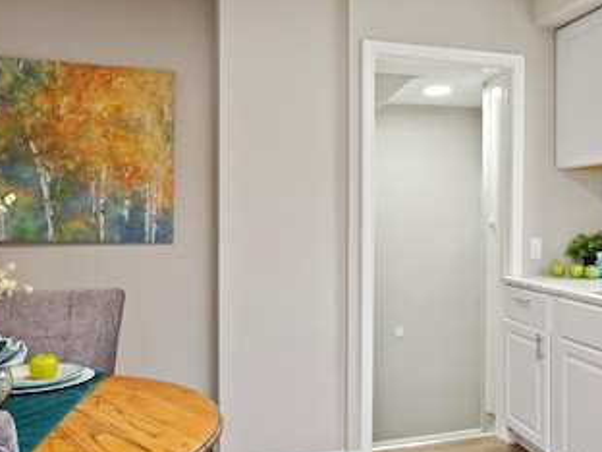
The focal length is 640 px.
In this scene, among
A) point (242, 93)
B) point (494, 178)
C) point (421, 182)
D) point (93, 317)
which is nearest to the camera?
point (93, 317)

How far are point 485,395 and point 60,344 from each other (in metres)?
2.70

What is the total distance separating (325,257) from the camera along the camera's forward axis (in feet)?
10.7

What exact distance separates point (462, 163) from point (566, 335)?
2.67 metres

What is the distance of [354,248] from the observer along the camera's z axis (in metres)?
3.21

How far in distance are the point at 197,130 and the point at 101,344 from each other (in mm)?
1576

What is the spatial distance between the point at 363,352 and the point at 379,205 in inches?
82.3

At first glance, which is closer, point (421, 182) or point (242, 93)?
point (242, 93)

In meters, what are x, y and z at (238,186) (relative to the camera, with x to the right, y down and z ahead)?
(-0.29, -0.19, 3.18)

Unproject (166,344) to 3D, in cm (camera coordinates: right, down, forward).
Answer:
(-70, 64, 365)

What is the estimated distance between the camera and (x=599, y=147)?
2.95 metres

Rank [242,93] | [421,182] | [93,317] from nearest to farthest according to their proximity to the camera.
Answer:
[93,317] → [242,93] → [421,182]

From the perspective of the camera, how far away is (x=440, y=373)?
5.22 meters

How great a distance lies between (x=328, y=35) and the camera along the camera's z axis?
3205 mm

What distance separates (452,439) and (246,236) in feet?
5.29

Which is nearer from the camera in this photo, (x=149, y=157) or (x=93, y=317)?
(x=93, y=317)

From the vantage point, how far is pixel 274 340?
10.6 ft

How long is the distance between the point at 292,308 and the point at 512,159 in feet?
4.61

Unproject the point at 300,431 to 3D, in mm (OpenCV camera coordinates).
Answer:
(9, 1012, 3247)

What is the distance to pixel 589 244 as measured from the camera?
3.22 m

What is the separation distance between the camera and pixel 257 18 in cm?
315

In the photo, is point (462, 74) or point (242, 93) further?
point (462, 74)

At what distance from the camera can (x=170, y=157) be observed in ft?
11.8
